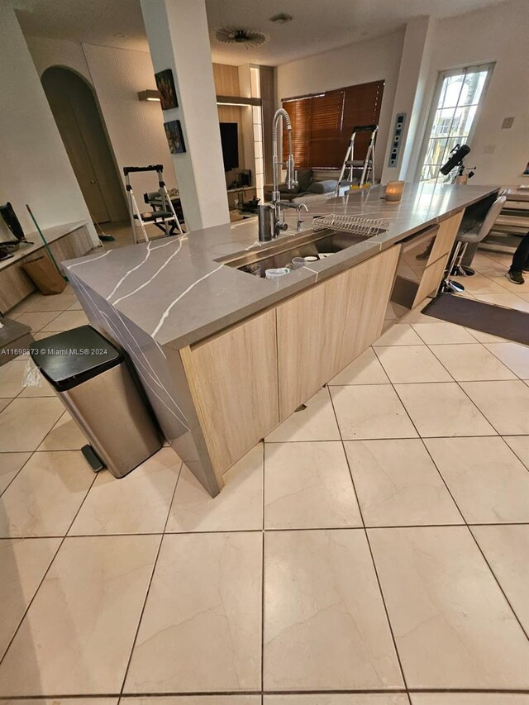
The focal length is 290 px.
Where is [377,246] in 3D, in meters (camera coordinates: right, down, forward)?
(0.58, -0.54, 1.46)

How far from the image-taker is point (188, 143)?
107 inches

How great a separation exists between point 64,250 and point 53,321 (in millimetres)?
1588

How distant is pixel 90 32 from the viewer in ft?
13.2

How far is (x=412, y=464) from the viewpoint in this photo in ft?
4.53

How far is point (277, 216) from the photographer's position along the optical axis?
161cm

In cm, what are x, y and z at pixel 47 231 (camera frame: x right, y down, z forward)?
(-294, -164, 387)

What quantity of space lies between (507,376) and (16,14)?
6323 millimetres

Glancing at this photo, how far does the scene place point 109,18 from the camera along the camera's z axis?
11.8 ft

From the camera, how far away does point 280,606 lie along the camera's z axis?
0.98m

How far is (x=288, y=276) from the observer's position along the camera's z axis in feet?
3.67

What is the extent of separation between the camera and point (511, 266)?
3.20 m

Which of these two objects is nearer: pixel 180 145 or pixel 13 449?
pixel 13 449

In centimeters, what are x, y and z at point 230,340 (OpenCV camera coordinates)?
(-12, -4, 96)

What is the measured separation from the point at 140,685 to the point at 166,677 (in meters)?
0.08

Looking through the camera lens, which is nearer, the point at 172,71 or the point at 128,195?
the point at 172,71

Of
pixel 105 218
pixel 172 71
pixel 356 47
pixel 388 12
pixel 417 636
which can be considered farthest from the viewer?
pixel 105 218

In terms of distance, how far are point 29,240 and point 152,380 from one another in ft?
12.1

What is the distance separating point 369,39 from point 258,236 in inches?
232

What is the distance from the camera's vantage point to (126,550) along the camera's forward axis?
1.13 m

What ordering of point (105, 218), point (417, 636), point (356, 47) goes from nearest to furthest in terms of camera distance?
point (417, 636) → point (356, 47) → point (105, 218)

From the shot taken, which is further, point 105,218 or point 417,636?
point 105,218

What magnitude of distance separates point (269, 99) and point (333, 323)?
24.7 feet
